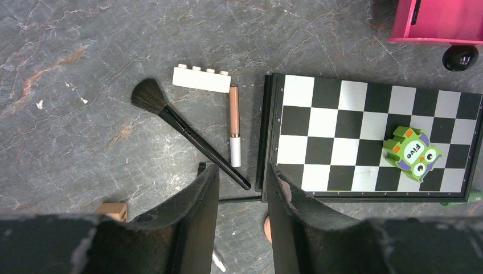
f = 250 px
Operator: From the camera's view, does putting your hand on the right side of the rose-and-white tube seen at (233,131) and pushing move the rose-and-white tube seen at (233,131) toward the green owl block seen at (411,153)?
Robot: no
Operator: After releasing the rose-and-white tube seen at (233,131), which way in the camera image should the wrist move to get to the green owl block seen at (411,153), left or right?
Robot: right
